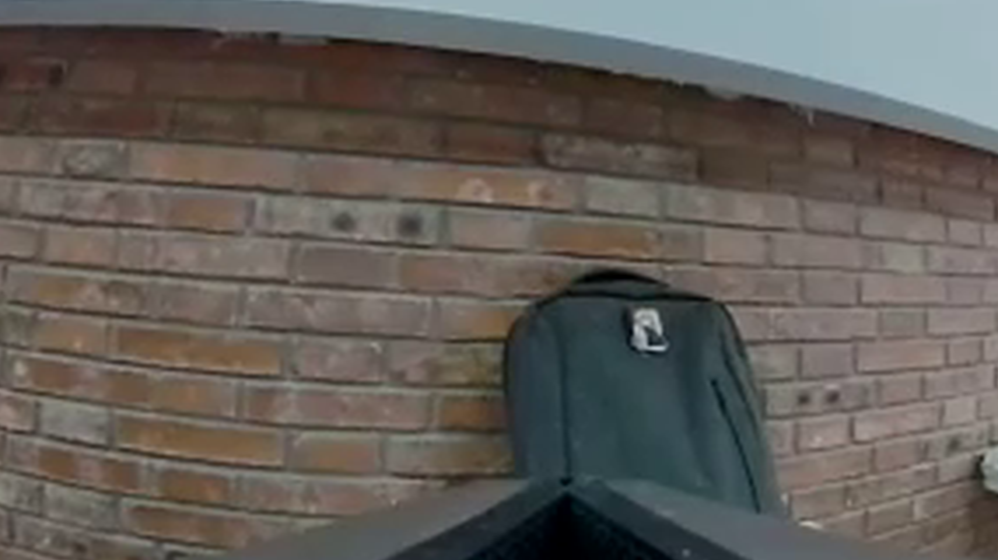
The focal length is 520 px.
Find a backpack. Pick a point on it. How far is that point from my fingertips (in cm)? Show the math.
Where the fingertips would meet: at (583, 469), depth ≈ 11.0 cm
Backpack: at (625, 376), depth ≈ 53.4 cm
Ahead = object depth − fingertip depth = 53.4 − 11.0 = 42.4 cm
Right of the fingertips ≈ 7.3 cm
Down from the fingertips ≈ 10.2 cm
Total distance = √(ahead² + right² + down²) = √(42.4² + 7.3² + 10.2²) = 44.2 cm
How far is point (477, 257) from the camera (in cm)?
66.5
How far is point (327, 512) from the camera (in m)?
0.590
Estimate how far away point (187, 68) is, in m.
0.602
